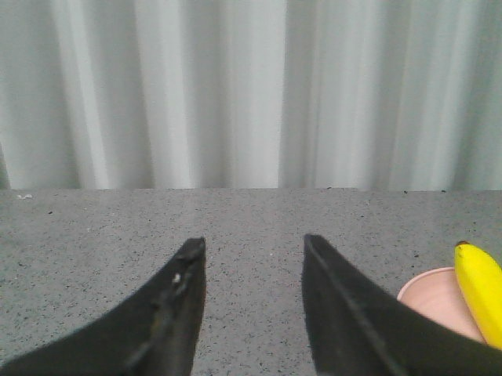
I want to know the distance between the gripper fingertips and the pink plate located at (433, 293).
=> approx 348 millimeters
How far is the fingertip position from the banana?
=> Looks like 324 millimeters.
